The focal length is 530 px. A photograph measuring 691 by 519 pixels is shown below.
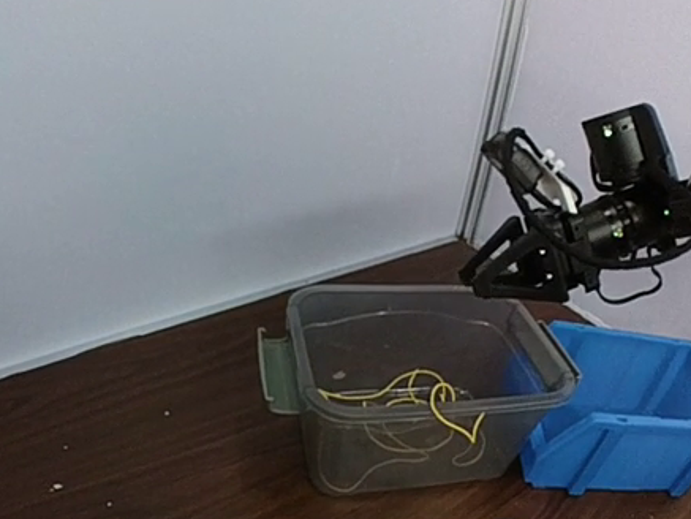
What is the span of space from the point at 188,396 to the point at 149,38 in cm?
37.7

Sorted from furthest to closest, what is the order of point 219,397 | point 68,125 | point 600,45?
point 600,45
point 219,397
point 68,125

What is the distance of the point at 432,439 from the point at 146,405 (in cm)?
29.6

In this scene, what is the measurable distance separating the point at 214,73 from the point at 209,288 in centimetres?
28.2

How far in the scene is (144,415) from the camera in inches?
19.64

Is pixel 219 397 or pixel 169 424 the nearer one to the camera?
pixel 169 424

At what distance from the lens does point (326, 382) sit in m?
0.551

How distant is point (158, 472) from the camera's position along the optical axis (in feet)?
1.451

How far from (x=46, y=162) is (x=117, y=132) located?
0.082 meters

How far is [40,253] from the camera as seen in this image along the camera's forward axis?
1.687ft

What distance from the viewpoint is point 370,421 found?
1.220 feet

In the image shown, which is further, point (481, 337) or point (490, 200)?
point (490, 200)

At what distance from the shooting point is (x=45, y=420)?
0.467m

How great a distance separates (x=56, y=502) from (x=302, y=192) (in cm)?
48.9

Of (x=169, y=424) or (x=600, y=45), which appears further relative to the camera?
(x=600, y=45)

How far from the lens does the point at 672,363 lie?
0.551 m

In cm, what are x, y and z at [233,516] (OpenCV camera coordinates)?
(-9.6, 22.1, 41.5)

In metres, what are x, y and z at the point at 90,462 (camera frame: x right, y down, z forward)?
(-0.239, 0.189, 0.435)

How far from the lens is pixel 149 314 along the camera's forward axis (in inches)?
25.34

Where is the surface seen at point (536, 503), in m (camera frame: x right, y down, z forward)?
(0.192, 0.236, 0.463)

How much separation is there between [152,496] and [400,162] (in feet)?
1.940

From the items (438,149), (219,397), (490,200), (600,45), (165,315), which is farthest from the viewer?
(490,200)

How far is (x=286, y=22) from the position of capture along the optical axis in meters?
0.581
